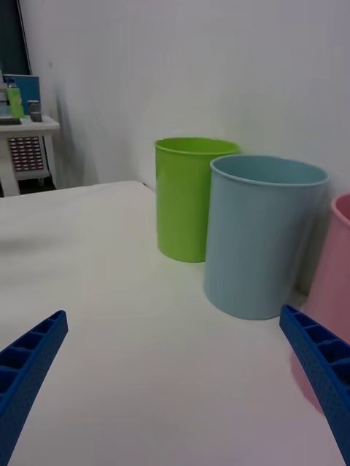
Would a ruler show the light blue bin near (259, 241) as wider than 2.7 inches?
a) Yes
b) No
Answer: a) Yes
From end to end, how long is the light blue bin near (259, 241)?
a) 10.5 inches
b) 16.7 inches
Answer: a) 10.5 inches
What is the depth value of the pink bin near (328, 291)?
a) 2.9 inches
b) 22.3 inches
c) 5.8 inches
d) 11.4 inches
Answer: d) 11.4 inches
